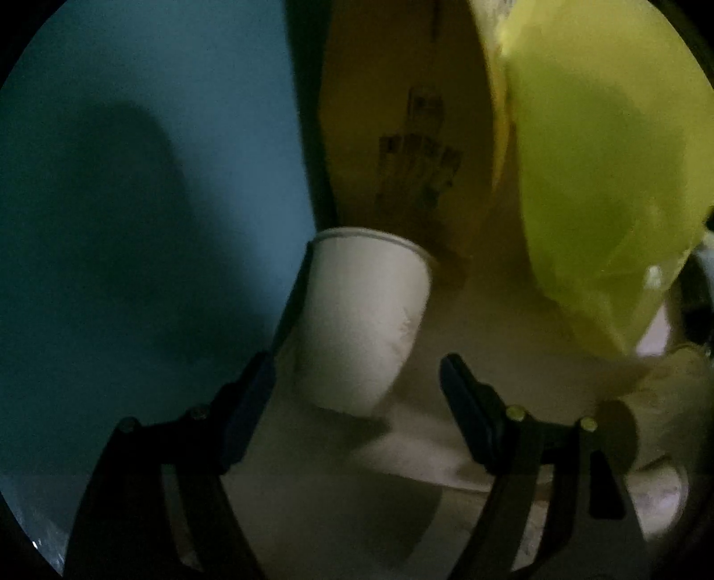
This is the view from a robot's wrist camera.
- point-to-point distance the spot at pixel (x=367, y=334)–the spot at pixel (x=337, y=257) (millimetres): 39
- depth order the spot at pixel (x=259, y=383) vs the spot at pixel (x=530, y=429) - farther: spot at pixel (x=259, y=383)
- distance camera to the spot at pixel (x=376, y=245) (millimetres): 124
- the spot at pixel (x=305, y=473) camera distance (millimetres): 144
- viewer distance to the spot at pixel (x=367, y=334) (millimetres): 123
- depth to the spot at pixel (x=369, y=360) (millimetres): 123
